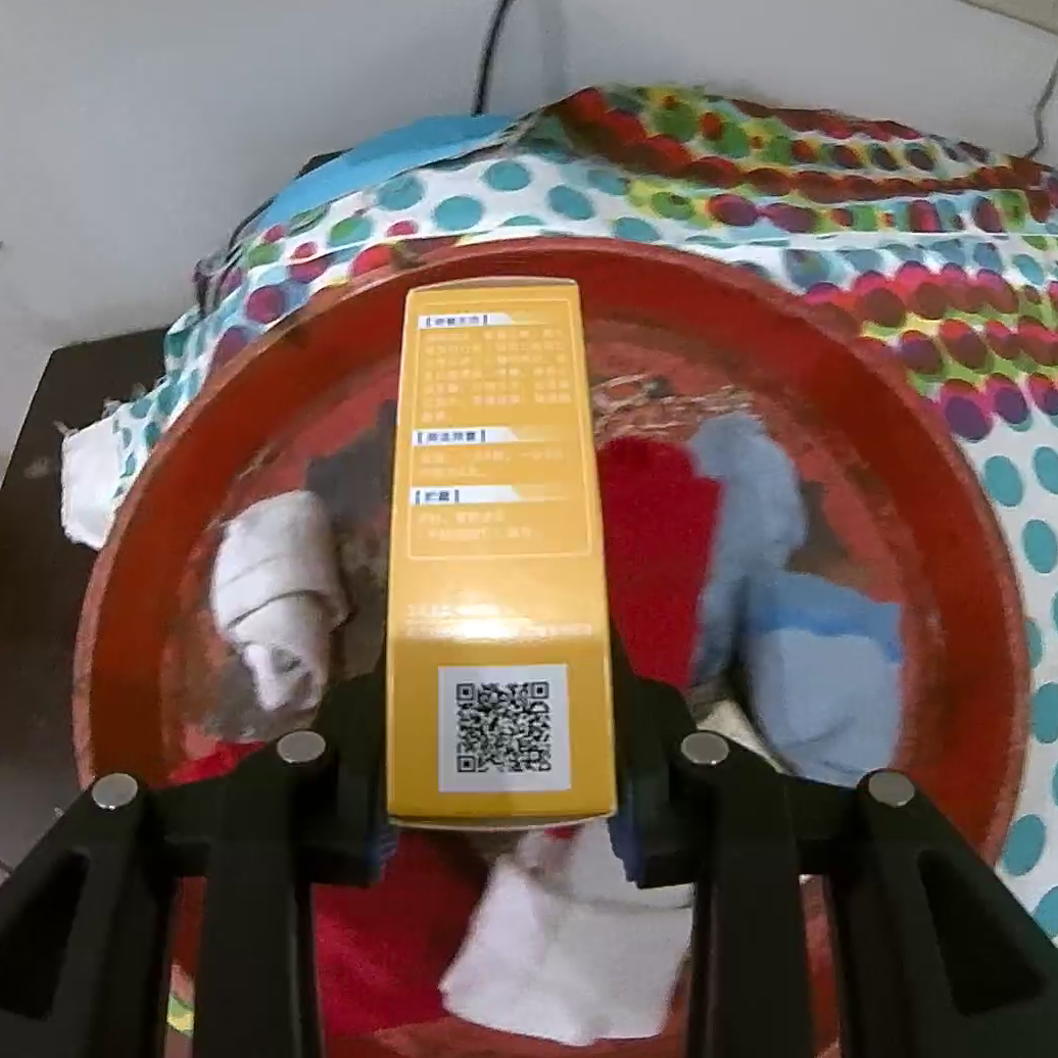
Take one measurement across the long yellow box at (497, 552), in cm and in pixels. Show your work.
Physical size ≈ 2.9 cm
Edges: (392, 556), (603, 549)
Size in pixels = √((603 - 392)² + (556 - 549)²) = 211 px
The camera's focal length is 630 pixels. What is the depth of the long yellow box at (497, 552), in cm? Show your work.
Depth = focal length × physical size / size in pixels = 630 × 2.9 / 211 = 8.7 cm
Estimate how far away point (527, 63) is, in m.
0.312
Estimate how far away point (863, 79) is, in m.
0.289
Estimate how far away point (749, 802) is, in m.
0.064
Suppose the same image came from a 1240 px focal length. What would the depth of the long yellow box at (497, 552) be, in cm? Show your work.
Depth = focal length × physical size / size in pixels = 1240 × 2.9 / 211 = 17.0 cm
